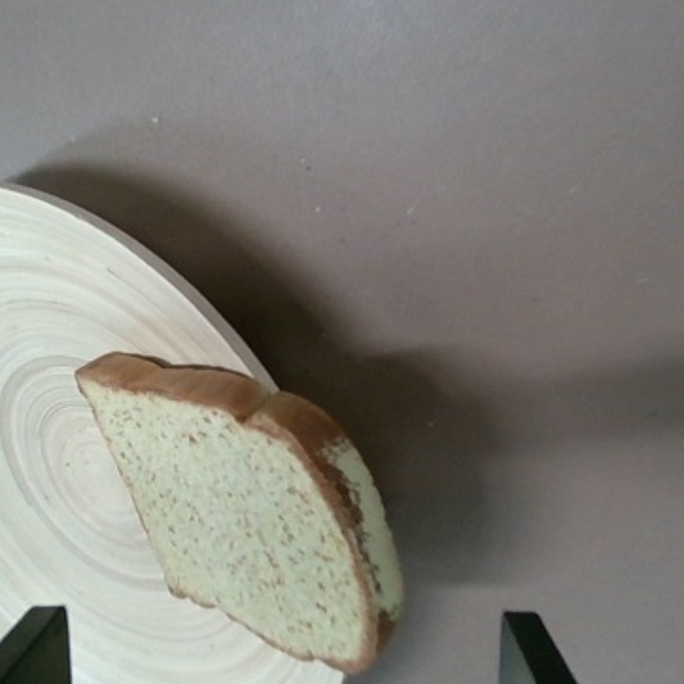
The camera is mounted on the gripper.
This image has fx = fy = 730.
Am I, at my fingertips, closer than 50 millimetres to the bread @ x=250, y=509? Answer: no
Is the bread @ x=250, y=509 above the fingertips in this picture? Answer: yes
